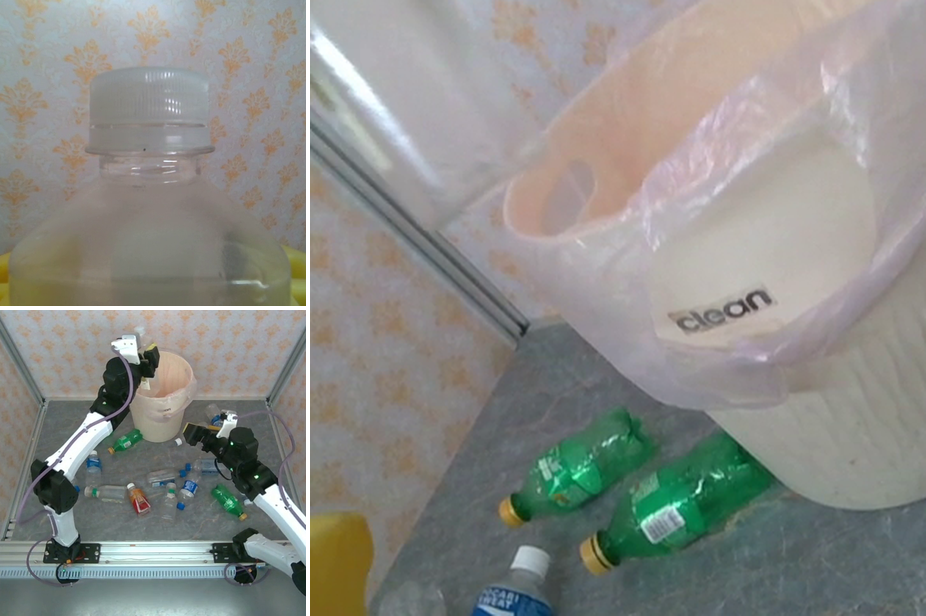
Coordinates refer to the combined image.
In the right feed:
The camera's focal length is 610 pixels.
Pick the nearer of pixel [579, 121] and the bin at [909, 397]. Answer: The bin at [909, 397]
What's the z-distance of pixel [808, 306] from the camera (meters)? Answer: Around 0.269 meters
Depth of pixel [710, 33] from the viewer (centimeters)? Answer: Around 44.0 centimeters
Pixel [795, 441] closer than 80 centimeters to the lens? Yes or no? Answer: Yes
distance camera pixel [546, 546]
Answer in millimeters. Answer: Around 599 millimeters
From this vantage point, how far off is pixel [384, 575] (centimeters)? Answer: Around 76.9 centimeters
